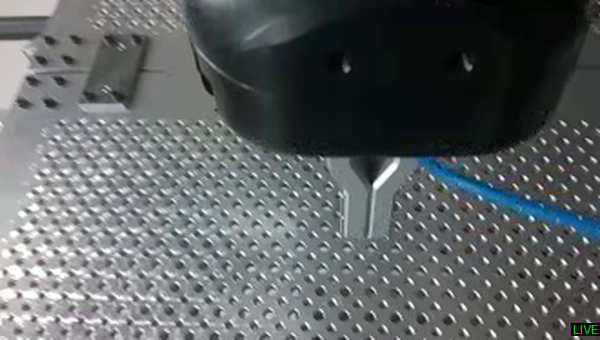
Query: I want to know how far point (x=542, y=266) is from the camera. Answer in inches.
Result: 16.9
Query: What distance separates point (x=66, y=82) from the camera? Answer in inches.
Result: 23.5
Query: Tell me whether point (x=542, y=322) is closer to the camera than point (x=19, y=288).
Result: yes
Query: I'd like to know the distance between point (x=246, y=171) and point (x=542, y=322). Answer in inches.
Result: 11.0
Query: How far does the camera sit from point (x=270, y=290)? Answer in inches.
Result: 17.6
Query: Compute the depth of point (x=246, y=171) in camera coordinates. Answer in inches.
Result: 20.0
